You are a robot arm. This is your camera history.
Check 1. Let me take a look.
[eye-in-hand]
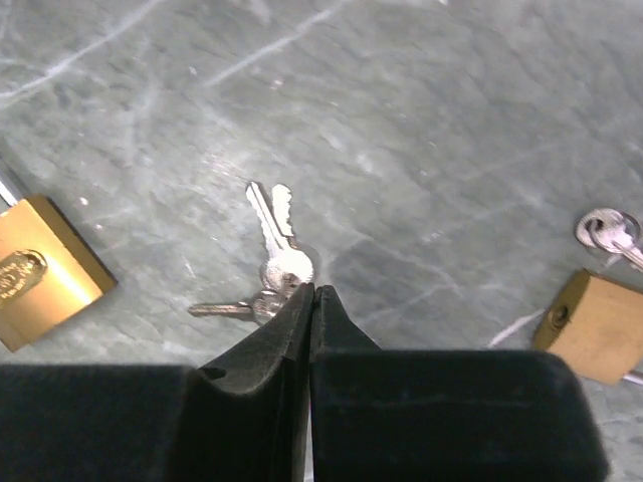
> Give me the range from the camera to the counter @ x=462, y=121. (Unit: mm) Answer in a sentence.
Its depth is about 142 millimetres.
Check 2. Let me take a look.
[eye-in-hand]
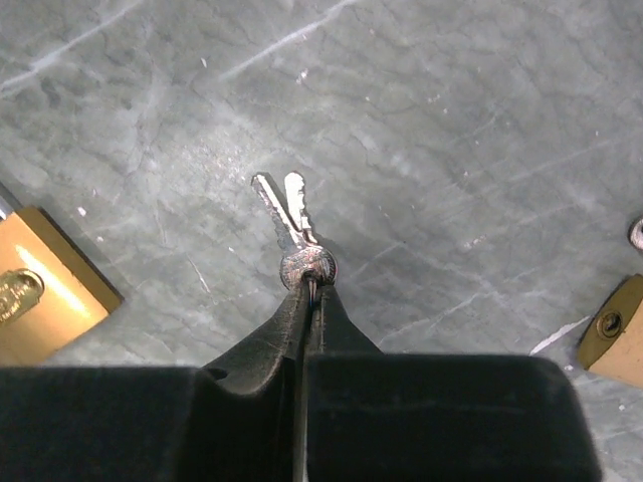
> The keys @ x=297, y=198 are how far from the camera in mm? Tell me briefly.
Around 143 millimetres.
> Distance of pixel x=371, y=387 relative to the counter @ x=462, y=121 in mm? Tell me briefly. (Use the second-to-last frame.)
Close to 128 millimetres.
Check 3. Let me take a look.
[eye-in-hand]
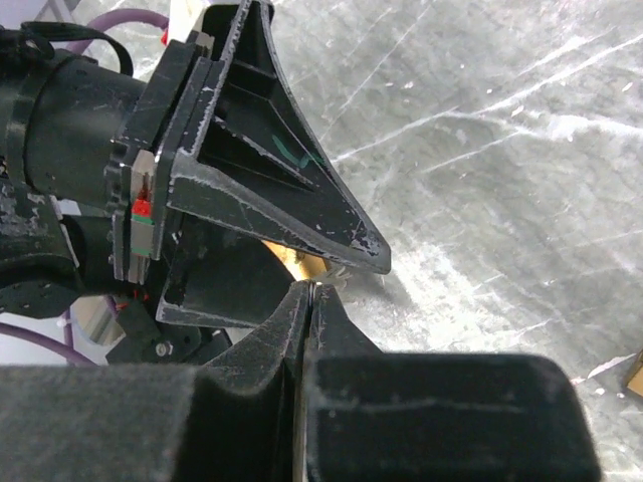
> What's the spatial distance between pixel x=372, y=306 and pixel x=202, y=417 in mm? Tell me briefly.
Around 245 millimetres, point to point.
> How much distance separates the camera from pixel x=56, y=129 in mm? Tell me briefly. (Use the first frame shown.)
Looks like 163 millimetres.
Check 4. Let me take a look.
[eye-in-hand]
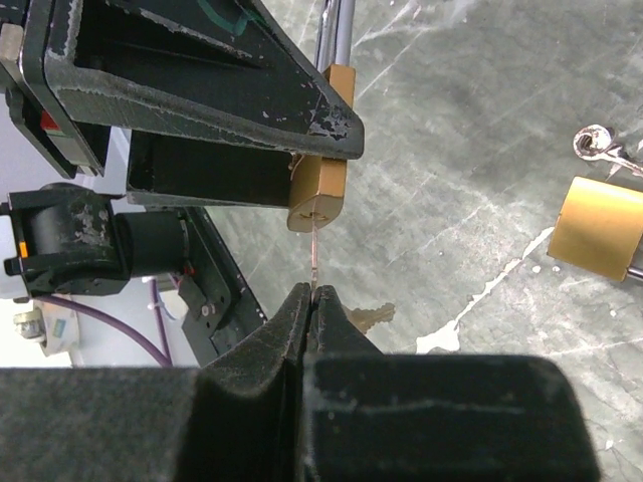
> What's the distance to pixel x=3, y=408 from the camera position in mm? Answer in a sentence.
It's 33 millimetres away.
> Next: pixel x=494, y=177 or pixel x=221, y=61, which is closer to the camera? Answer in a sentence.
I'd say pixel x=221, y=61.
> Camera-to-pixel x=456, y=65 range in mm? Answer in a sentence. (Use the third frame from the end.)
I'd estimate 123 millimetres.
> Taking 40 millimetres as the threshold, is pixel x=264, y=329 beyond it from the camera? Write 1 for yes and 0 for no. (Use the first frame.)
1
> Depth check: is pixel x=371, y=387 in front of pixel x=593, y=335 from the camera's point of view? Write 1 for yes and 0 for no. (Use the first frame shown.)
1
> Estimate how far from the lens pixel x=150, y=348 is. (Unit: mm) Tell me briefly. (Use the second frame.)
Approximately 173 millimetres.
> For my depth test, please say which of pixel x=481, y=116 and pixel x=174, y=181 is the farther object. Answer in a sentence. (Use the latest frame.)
Pixel x=481, y=116 sits farther back.
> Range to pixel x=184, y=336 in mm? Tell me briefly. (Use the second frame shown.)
Close to 169 millimetres.
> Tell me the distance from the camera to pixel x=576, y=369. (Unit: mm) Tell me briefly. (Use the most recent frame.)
Around 194 millimetres.
